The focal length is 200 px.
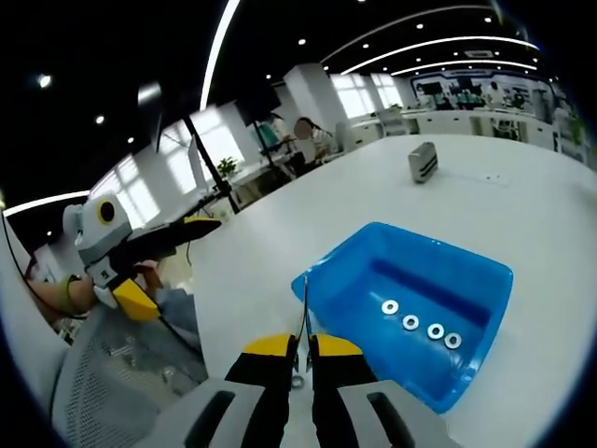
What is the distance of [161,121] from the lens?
0.503 m

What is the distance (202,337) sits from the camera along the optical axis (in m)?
0.233

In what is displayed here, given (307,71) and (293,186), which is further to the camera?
(307,71)

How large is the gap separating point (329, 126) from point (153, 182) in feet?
12.405

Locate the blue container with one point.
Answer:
(360, 276)

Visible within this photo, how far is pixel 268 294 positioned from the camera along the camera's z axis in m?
0.265

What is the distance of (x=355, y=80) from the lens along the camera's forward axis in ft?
14.154

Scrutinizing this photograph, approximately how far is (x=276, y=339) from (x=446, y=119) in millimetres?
2723

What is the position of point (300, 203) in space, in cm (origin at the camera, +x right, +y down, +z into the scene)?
(0.0, -9.8, 52.5)

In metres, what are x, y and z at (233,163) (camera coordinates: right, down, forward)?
(-1.105, -1.242, 2.937)

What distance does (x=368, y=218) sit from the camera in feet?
1.072

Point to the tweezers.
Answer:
(306,314)

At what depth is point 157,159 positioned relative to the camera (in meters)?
2.976

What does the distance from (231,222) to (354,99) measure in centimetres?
580.1

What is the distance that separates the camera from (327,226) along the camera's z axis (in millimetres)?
360

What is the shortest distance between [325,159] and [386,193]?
1.824 meters

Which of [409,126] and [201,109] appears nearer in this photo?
[409,126]

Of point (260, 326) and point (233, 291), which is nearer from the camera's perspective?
point (260, 326)

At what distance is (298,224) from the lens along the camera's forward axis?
41.7 cm
